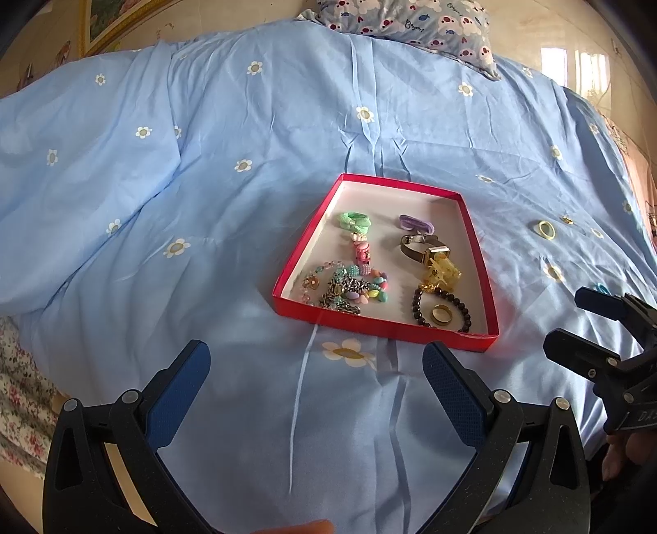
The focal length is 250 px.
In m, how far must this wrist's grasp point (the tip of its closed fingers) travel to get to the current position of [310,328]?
0.097

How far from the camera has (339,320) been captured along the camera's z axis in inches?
8.50

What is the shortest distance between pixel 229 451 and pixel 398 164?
1.949 feet

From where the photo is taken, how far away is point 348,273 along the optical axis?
0.268 metres

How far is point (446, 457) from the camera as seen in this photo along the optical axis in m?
0.122

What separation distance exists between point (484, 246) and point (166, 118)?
86.5cm

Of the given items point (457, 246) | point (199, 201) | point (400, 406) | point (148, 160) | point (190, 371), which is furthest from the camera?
point (148, 160)

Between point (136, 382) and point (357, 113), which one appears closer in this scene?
point (136, 382)

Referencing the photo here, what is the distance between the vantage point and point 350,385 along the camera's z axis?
0.534ft

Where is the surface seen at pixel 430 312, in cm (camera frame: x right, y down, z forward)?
(11.3, 4.2, 23.1)

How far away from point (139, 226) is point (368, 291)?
48.1 cm

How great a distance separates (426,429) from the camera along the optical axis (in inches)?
5.57

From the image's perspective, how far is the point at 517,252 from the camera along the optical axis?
28.8cm

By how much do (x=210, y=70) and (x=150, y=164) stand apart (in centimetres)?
33.0

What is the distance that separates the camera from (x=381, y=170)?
522 millimetres

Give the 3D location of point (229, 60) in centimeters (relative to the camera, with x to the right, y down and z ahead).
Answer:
(-24.8, -59.8, 50.3)

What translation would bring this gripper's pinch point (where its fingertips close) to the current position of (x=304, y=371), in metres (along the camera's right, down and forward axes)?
(-0.008, 0.041, 0.046)

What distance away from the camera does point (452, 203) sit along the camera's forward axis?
37.6 cm

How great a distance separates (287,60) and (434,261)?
62.3cm

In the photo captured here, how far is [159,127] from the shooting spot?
22.03 inches

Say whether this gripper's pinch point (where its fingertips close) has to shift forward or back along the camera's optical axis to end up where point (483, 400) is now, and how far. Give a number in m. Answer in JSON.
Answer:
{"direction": "back", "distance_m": 0.071}

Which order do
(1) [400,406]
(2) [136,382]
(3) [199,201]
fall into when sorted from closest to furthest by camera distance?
(1) [400,406], (2) [136,382], (3) [199,201]

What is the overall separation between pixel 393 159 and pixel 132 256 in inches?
23.11

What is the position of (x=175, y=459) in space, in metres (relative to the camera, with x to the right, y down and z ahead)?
(-0.115, 0.154, 0.138)

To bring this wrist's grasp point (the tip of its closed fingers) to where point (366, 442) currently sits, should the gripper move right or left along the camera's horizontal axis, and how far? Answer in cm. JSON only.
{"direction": "right", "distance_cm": 3.2}

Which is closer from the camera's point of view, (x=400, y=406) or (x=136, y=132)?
(x=400, y=406)

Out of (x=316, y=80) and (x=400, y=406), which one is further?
(x=316, y=80)
